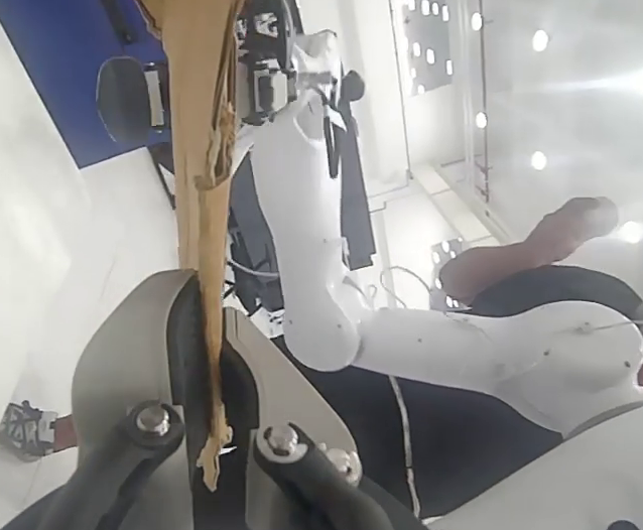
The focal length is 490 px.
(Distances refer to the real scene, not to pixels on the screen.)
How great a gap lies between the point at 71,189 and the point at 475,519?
1.836 feet

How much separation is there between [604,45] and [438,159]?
2633 mm

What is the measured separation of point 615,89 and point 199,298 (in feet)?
21.07

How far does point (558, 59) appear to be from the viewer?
6063 mm

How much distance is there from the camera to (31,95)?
51.8cm

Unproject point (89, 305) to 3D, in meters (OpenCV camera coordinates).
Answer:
(-0.943, 0.158, 1.838)

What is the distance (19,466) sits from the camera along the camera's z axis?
3.783 ft

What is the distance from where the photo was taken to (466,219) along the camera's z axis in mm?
7378

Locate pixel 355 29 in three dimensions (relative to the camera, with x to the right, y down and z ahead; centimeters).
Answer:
(42.3, -312.9, 694.8)

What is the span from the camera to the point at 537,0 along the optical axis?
240.73 inches

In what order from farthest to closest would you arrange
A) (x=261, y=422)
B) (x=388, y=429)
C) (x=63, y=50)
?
(x=388, y=429) → (x=63, y=50) → (x=261, y=422)

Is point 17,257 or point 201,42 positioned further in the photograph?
point 17,257

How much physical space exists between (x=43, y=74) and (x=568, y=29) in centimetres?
640.3

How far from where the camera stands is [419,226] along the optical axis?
7.47 m

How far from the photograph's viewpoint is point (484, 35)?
7.04 metres

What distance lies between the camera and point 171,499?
3.20 inches

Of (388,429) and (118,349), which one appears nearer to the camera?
(118,349)

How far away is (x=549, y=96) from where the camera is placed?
247.78 inches

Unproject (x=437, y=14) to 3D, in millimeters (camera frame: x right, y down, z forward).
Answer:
(1488, -3268, 7017)

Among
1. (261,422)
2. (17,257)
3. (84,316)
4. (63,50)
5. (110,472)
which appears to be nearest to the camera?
(110,472)

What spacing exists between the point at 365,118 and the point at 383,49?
891 mm

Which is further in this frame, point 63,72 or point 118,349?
point 63,72

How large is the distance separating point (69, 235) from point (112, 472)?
516 millimetres
